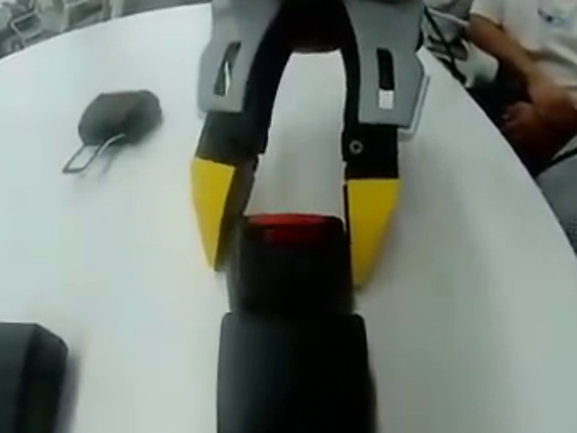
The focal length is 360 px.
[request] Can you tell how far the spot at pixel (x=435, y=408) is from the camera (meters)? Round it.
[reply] 0.12 m.
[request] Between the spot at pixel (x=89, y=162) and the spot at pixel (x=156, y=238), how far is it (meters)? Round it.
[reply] 0.09 m.
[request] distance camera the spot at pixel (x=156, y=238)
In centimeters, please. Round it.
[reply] 18 cm.
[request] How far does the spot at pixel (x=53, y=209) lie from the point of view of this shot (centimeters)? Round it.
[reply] 19 cm.
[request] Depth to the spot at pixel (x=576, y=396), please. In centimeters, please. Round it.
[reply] 12 cm.
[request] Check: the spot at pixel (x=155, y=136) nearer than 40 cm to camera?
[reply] Yes.
